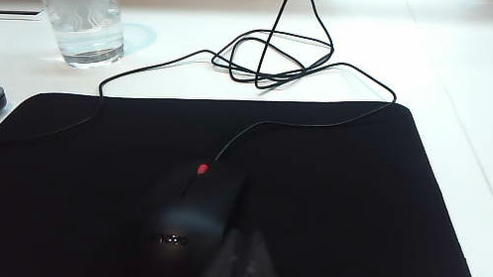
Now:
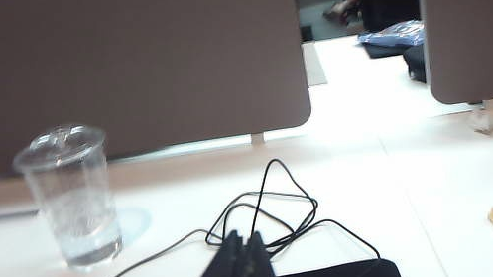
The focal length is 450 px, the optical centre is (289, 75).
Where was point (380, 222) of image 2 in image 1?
[398, 75]
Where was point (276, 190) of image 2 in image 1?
[291, 31]
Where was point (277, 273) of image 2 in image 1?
[282, 99]
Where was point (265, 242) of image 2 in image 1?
[273, 72]
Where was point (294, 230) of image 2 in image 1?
[305, 67]
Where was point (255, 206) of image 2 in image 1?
[265, 41]
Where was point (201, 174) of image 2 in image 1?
[214, 7]
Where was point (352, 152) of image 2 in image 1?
[378, 13]
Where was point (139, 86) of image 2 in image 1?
out of view
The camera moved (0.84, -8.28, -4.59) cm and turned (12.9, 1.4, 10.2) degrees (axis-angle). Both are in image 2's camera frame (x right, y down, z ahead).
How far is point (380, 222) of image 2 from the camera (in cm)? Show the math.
In image 1: (398, 75)
Lens distortion: small
Corrected for the turn = (398, 75) rotated by (-12.9, -1.4, -10.2) degrees = (396, 158)
Disparity in y = 158 - 222 = -64 px
Pixels from centre = 158 - 75 = 83 px
Depth = (focal length * move down - pixels from centre * move ahead) / disparity = (450 * (-8.28) - 83 * (-4.59)) / (-64) = (-3726 - (-380.97)) / (-64) = -3345.03 / (-64) = 52.3 cm
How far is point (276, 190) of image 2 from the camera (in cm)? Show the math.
In image 1: (291, 31)
Lens distortion: small
Corrected for the turn = (291, 31) rotated by (-12.9, -1.4, -10.2) degrees = (281, 134)
Disparity in y = 134 - 190 = -56 px
Pixels from centre = 134 - 75 = 59 px
Depth = (focal length * move down - pixels from centre * move ahead) / disparity = (450 * (-8.28) - 59 * (-4.59)) / (-56) = (-3726 - (-270.81)) / (-56) = -3455.19 / (-56) = 61.7 cm
